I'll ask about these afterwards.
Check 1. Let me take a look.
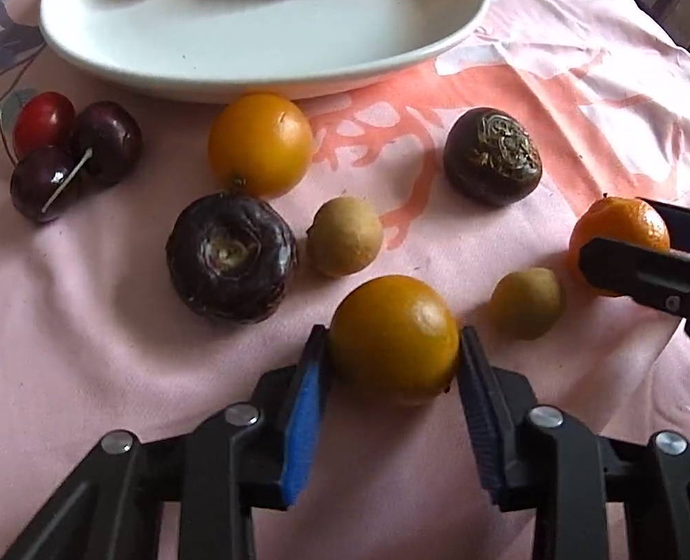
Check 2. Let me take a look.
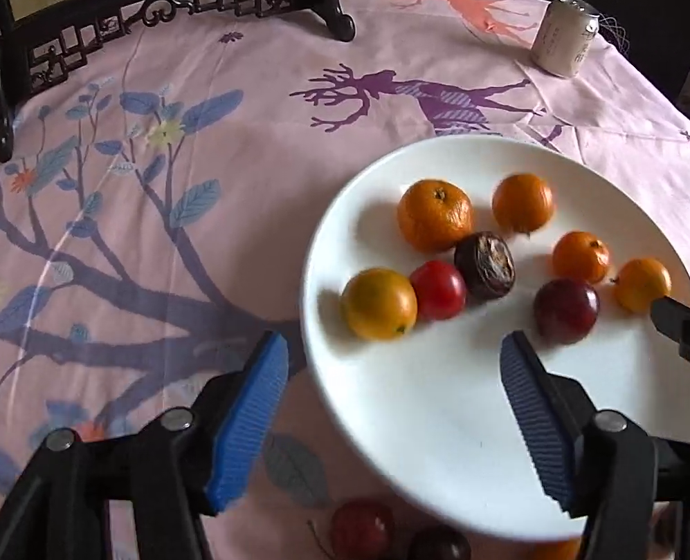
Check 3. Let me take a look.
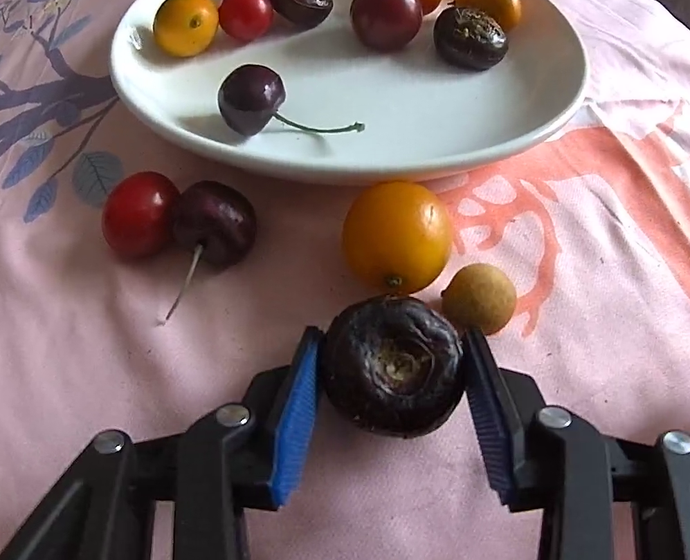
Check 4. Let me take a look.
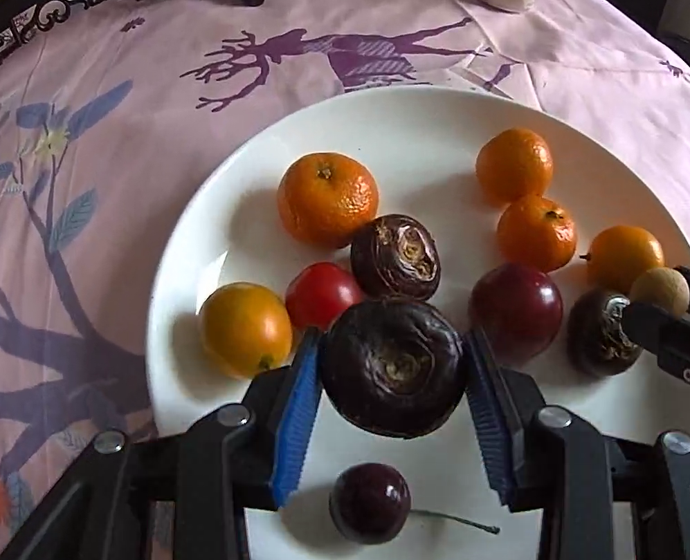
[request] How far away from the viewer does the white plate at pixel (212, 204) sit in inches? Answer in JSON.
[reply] {"value_in": 7.1}
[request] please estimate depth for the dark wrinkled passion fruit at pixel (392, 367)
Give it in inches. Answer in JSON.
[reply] {"value_in": 4.3}
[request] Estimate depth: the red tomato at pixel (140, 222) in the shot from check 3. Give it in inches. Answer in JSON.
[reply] {"value_in": 5.3}
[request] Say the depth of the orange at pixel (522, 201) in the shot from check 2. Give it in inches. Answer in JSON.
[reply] {"value_in": 9.5}
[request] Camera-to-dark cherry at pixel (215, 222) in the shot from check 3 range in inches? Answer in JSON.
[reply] {"value_in": 5.2}
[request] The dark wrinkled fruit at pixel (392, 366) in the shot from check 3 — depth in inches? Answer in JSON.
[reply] {"value_in": 4.3}
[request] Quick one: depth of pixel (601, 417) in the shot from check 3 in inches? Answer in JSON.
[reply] {"value_in": 4.9}
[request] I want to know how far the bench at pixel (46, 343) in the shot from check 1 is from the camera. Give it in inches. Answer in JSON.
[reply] {"value_in": 4.6}
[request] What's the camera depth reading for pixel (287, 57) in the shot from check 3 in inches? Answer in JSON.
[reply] {"value_in": 7.8}
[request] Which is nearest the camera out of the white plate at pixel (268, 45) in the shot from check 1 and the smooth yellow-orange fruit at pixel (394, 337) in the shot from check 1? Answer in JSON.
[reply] {"value": "smooth yellow-orange fruit"}
